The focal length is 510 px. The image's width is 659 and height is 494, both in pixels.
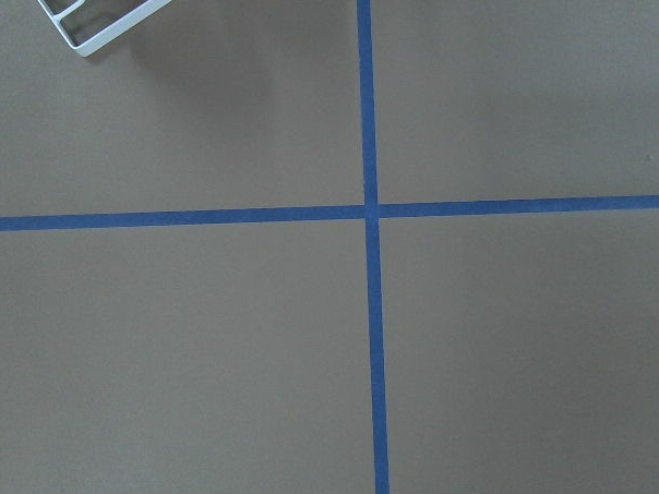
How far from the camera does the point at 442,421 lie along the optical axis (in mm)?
366

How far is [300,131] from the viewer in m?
0.369

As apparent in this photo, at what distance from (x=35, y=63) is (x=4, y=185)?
0.302 ft

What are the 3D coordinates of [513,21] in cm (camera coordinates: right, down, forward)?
(13.5, -16.6, 37.1)

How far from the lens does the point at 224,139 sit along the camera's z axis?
368 mm

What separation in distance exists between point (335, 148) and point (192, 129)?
0.105 m

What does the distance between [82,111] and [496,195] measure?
1.008 feet

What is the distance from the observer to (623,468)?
0.366 meters

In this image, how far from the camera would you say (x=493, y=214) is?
14.51 inches

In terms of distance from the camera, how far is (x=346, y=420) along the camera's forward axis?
1.199ft

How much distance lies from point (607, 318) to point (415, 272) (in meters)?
0.143

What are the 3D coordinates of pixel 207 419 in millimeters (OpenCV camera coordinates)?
(-88, 124, 365)

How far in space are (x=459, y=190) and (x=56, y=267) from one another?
11.72 inches

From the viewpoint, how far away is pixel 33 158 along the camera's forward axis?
368 mm

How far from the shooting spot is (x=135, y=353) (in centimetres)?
36.6

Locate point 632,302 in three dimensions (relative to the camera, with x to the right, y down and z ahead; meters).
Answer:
(0.220, 0.040, 0.368)

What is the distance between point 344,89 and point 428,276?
0.149 meters

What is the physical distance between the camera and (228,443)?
365mm
